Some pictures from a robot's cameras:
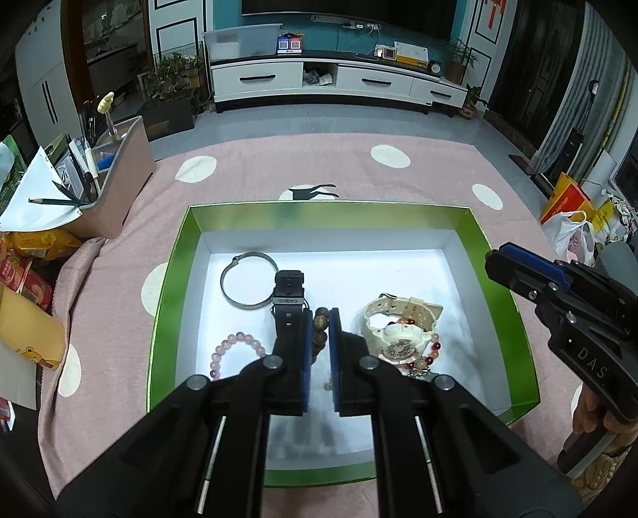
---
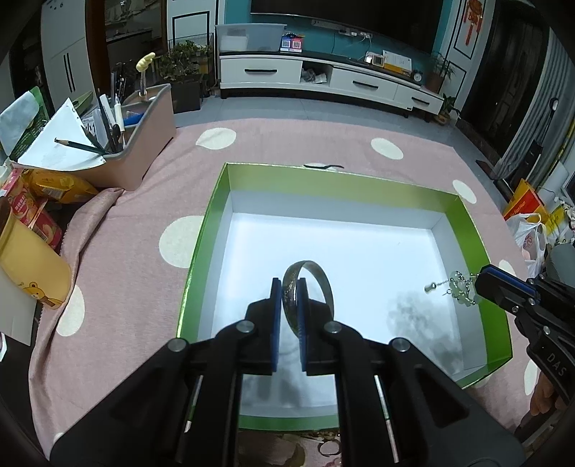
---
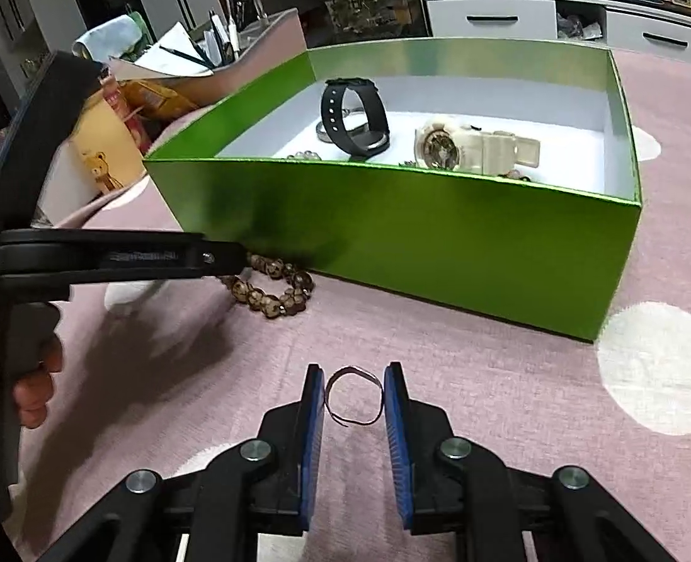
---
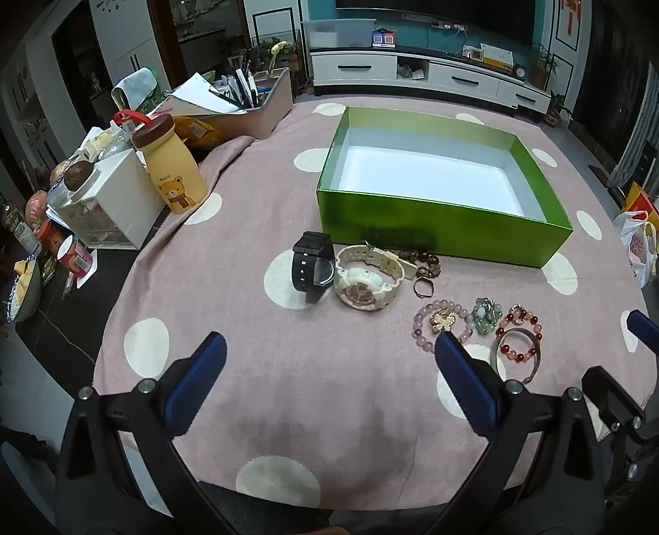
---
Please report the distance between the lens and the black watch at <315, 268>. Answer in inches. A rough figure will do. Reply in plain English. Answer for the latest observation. Its depth is about 8 inches.
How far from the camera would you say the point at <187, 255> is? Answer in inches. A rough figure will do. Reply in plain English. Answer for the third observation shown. Around 6 inches.
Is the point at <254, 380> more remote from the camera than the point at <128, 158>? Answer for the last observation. No
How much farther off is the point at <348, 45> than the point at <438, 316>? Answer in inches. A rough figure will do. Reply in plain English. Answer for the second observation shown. It's 47 inches deeper.
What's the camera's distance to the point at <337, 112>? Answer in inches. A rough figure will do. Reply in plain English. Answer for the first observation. Around 59 inches.
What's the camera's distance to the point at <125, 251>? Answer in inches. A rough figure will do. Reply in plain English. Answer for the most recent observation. Maybe 12 inches.
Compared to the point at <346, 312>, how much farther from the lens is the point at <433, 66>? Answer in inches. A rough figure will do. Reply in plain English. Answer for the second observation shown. Around 48 inches, I think.
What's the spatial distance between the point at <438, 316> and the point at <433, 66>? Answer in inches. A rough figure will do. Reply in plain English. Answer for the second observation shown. I get 98 inches.
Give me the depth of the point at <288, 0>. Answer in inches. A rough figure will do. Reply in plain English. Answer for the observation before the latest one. About 109 inches.
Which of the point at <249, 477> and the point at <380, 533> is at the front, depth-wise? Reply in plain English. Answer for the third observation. The point at <249, 477>, by the look of it.
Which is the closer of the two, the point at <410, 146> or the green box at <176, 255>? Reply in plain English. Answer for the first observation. That would be the green box at <176, 255>.
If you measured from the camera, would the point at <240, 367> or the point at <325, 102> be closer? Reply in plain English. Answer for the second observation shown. The closer one is the point at <240, 367>.
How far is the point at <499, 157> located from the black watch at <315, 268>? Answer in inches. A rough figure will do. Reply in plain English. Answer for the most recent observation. ~14 inches
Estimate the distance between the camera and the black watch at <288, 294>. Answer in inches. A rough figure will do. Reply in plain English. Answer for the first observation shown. That's 6 inches.
